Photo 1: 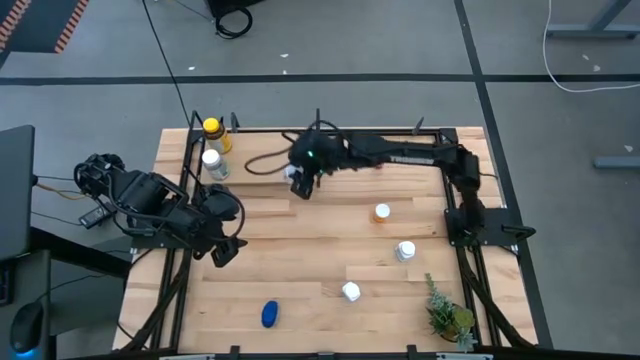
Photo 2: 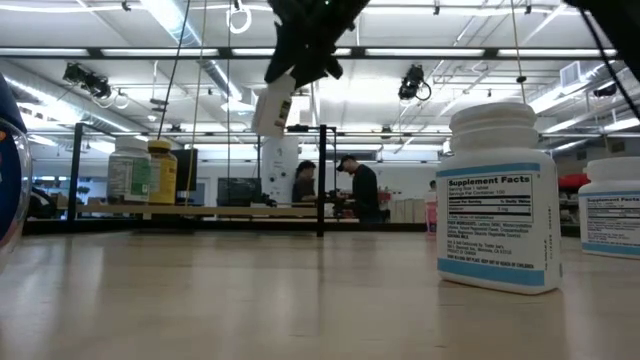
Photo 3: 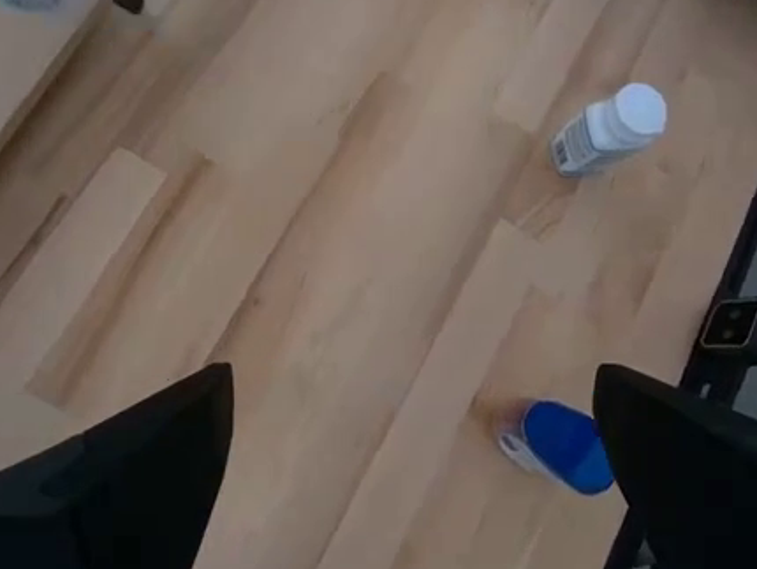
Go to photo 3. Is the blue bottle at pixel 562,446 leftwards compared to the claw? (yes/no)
No

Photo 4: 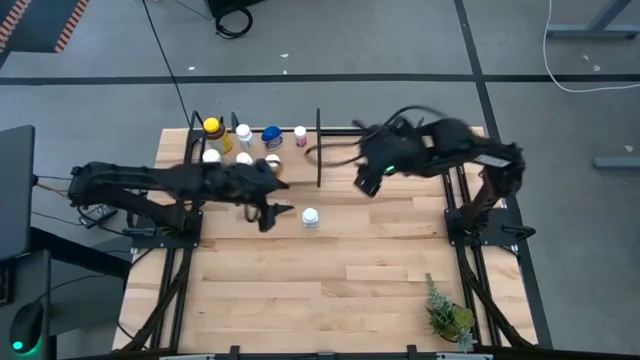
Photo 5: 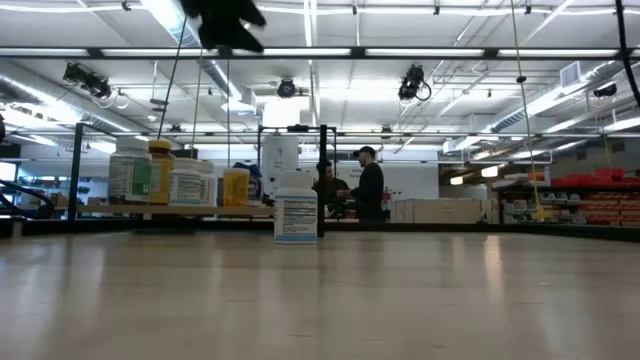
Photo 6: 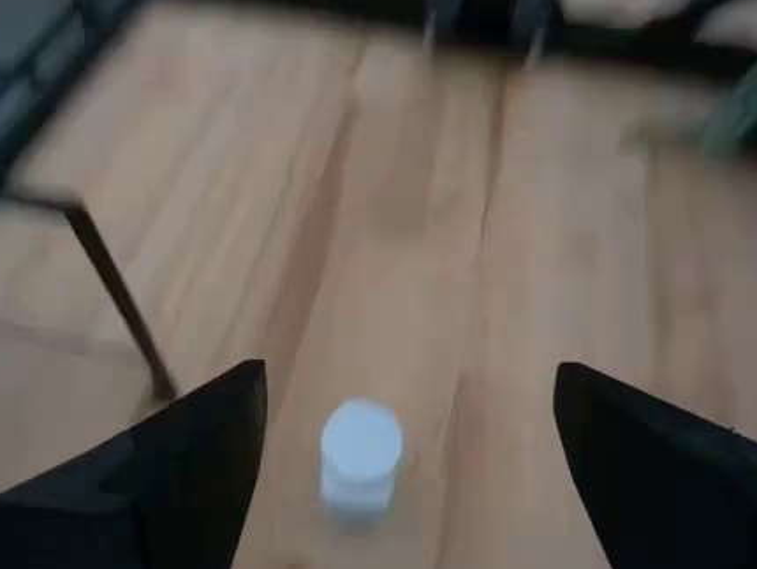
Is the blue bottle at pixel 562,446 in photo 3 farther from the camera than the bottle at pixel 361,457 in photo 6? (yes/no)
Yes

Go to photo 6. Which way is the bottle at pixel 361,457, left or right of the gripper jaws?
Left

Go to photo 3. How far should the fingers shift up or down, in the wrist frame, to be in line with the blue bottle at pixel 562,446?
Down 153 mm

